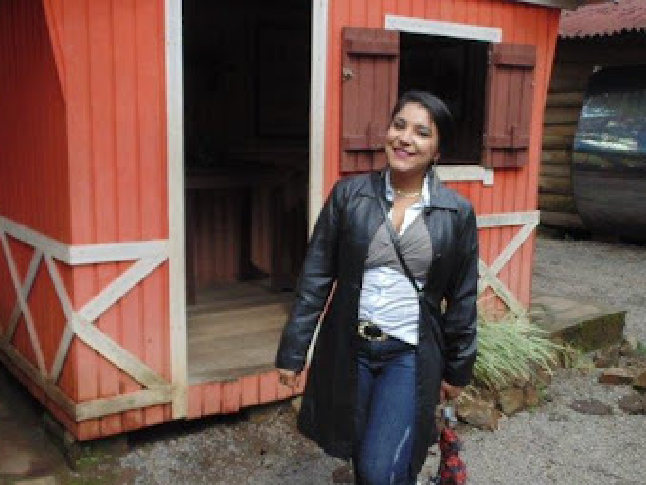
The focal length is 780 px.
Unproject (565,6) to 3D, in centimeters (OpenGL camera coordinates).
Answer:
(194, 188, -619)

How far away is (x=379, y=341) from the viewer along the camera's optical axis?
3.08m

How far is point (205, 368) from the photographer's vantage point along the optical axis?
504 centimetres

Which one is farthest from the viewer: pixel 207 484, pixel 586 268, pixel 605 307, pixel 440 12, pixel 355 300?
pixel 586 268

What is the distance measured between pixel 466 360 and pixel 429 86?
209 inches

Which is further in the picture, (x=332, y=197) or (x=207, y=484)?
(x=207, y=484)

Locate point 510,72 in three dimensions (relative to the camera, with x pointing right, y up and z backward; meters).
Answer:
(1.43, 1.29, -5.92)

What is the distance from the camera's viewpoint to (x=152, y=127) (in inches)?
173

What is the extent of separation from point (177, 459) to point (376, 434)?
76.5 inches

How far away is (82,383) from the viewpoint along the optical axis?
4.36 metres

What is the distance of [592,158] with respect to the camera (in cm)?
1139

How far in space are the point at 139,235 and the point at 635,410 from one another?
365 cm

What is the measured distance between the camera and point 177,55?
444 cm

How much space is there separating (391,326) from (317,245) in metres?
0.46

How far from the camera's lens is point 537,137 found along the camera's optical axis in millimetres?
6296

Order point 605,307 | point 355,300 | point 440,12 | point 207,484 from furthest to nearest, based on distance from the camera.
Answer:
1. point 605,307
2. point 440,12
3. point 207,484
4. point 355,300

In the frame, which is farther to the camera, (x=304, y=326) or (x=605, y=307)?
(x=605, y=307)

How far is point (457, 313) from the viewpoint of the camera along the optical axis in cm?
320

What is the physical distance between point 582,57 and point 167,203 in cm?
940

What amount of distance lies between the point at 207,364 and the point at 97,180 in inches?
57.8

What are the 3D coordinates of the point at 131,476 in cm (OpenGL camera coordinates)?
(-106, -131, -441)

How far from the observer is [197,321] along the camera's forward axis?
20.2 feet

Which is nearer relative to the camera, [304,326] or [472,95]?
[304,326]
